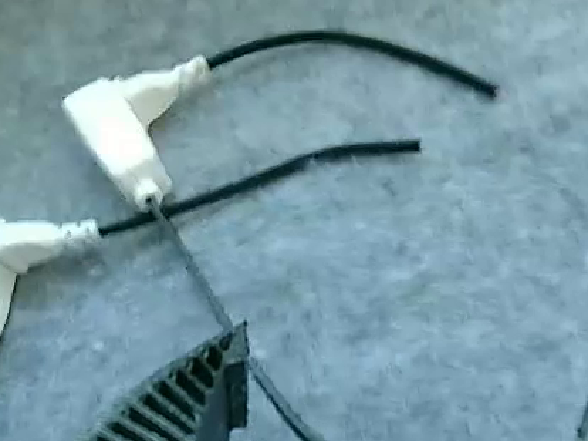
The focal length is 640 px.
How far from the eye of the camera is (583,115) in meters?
0.232

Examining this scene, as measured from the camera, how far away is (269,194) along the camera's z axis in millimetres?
245

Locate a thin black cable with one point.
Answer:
(284, 408)

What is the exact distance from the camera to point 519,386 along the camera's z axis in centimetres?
19.8

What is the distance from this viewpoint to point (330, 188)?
0.240 metres

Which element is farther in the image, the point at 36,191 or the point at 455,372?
the point at 36,191

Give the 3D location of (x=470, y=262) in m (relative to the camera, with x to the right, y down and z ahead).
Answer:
(0.060, 0.014, 0.217)

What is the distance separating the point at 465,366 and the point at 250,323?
7.3 centimetres

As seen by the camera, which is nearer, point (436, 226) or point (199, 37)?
point (436, 226)

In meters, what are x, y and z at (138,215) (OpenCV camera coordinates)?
(-0.060, -0.002, 0.248)

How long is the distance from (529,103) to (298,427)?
0.142m

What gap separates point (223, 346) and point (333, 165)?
0.433 ft

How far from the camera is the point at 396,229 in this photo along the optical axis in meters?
0.228

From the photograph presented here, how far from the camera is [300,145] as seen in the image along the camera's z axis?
0.823 ft

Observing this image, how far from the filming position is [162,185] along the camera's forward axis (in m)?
0.248

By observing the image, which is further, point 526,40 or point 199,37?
point 199,37

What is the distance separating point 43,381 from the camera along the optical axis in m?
0.232

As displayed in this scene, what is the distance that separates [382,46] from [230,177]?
8.0 cm
